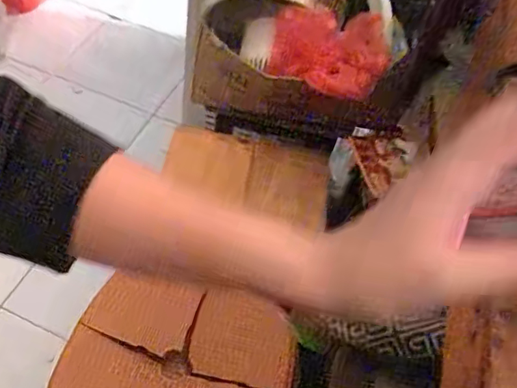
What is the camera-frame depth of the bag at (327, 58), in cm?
80.4
